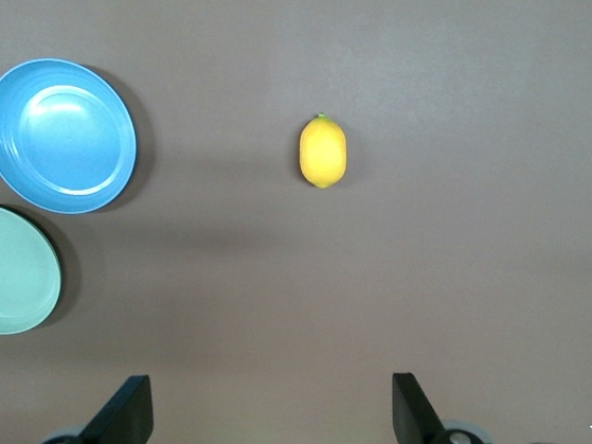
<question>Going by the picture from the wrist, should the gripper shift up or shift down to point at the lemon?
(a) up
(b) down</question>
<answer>(a)</answer>
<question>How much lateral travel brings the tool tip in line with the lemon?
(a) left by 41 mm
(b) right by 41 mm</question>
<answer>(b)</answer>
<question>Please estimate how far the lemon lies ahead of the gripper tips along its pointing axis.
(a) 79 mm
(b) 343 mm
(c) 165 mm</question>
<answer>(b)</answer>
